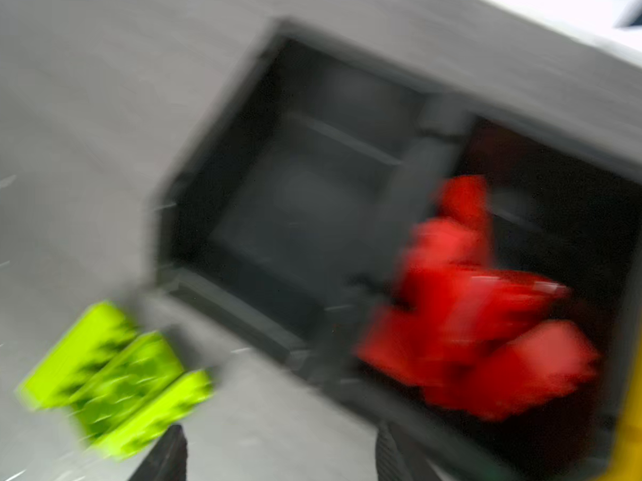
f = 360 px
1. Looking at this photo, is the lime green lego at (113, 374) or the end black bin at (301, 193) farther from where the picture was taken?
The end black bin.
2. How much is the width of the end black bin at (301, 193), in mm?
233 mm.
